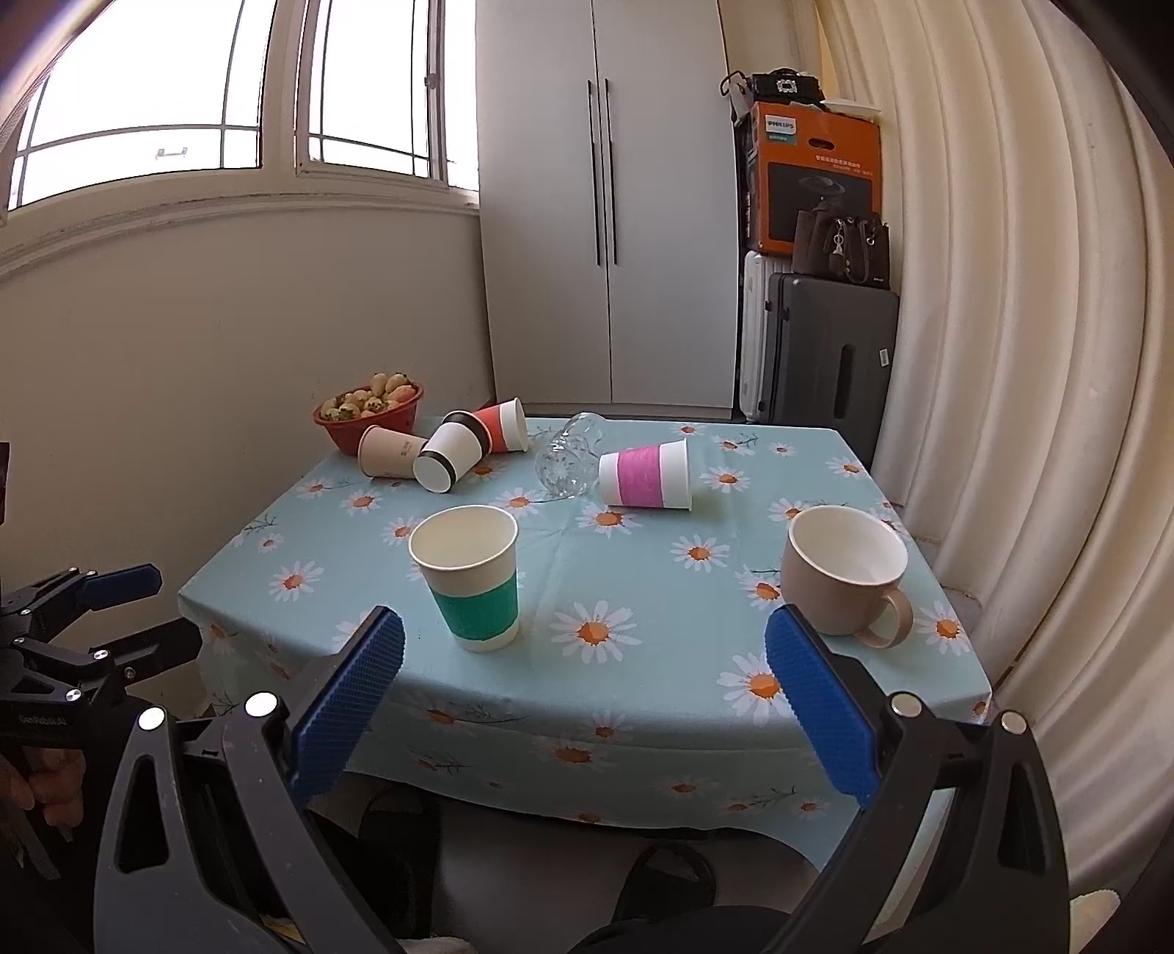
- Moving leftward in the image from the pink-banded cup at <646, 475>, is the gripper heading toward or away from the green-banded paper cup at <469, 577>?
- toward
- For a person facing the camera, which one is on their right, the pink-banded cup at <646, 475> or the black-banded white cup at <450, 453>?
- the black-banded white cup
